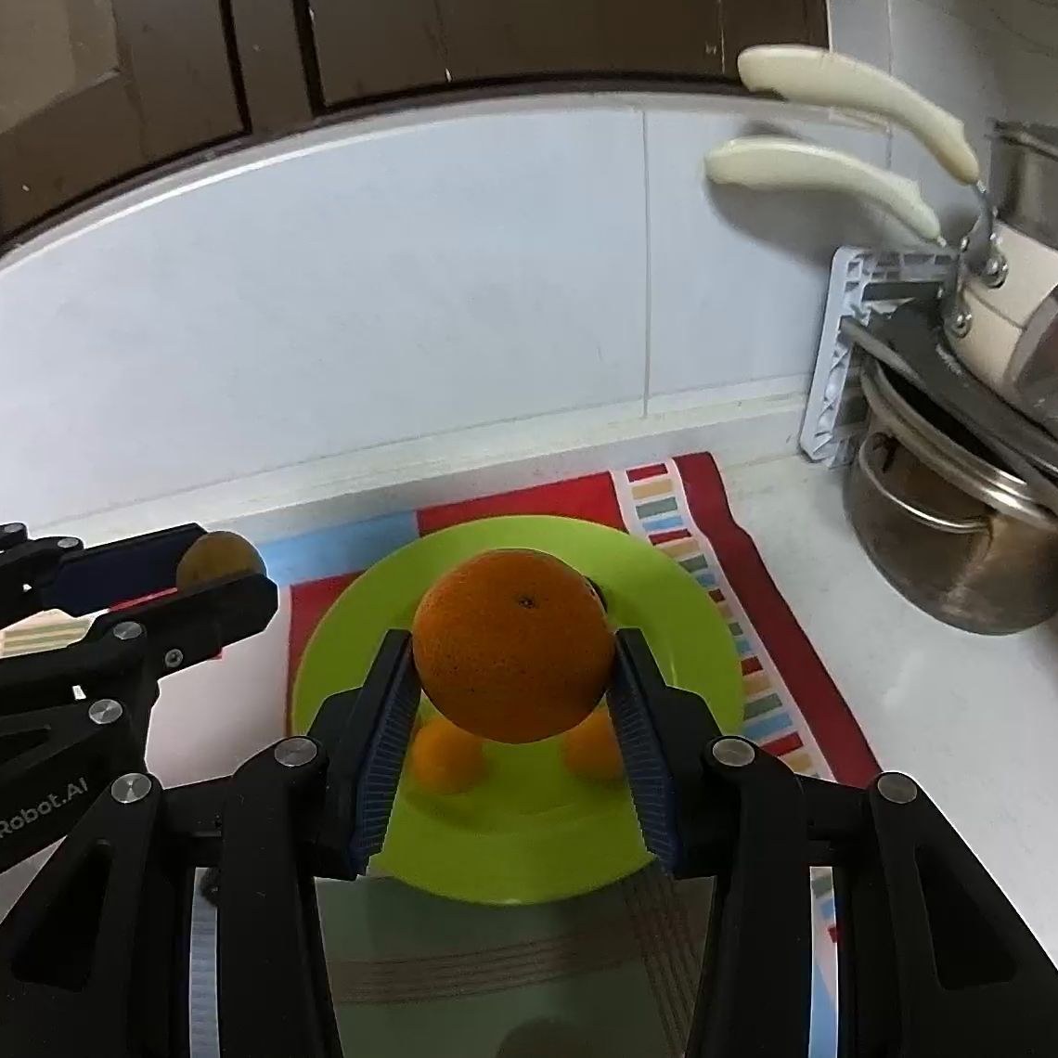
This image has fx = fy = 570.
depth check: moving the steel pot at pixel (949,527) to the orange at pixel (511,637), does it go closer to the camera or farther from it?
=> closer
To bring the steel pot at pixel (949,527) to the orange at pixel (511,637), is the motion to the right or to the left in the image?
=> left
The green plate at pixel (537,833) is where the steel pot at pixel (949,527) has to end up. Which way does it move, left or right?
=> left
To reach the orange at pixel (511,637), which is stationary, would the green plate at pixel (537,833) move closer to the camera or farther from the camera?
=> closer
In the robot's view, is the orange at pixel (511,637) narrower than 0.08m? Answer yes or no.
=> yes
